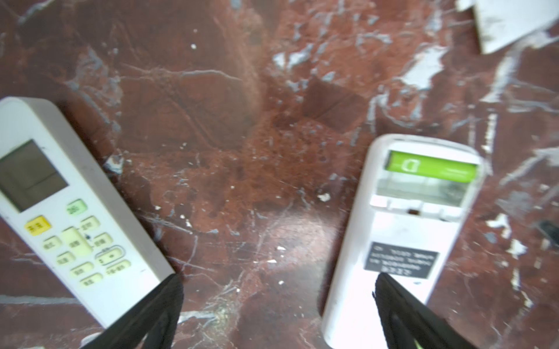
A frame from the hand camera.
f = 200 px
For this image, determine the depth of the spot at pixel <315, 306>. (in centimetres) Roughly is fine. ~14 cm
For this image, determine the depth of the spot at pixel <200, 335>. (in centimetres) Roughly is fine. ~15 cm
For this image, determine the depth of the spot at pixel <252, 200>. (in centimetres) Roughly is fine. ~12 cm
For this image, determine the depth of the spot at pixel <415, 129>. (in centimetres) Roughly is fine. ~10 cm
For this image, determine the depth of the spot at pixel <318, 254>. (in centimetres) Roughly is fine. ~13 cm
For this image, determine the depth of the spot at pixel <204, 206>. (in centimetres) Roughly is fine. ~12 cm
